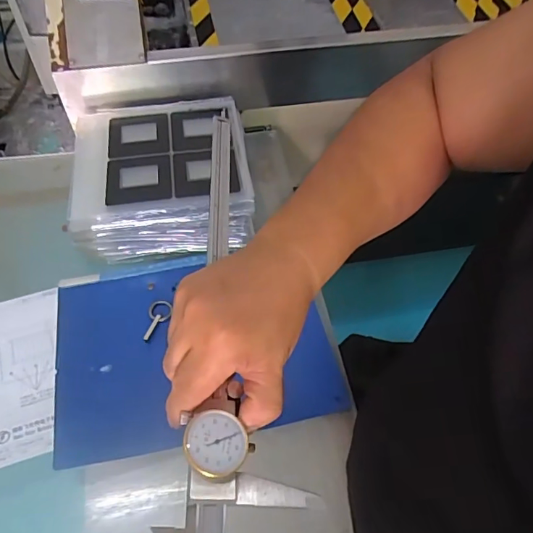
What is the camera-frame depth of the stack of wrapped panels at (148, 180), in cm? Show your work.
Opposite edges: (70, 186), (252, 186)
True size parallel to the image plane: about 25.8 cm
Size in pixels = 252 - 70 = 182 px
Focal length: about 470 px
Depth = focal length * true size / size in pixels = 470 * 25.8 / 182 = 66.6 cm
